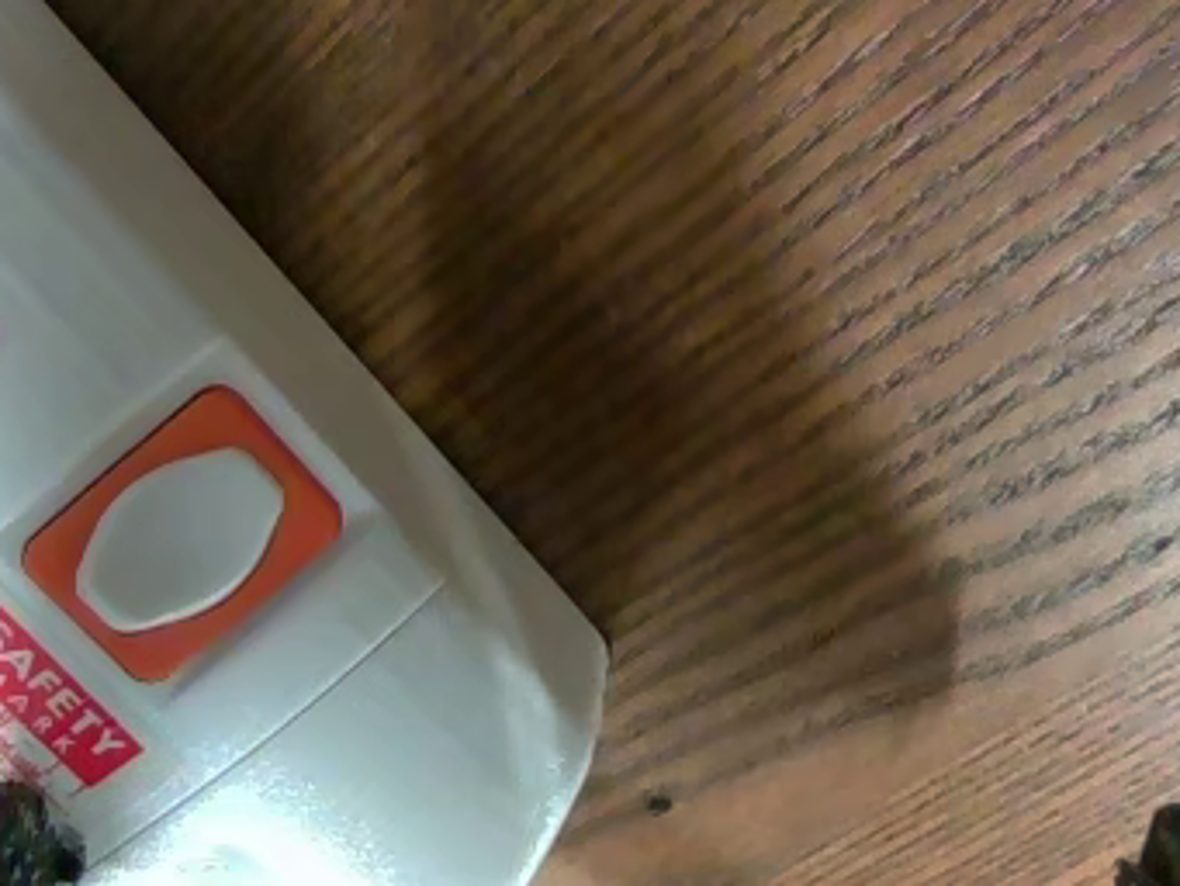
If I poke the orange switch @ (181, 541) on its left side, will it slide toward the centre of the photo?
Yes
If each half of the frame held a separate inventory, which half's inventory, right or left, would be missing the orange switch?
Right
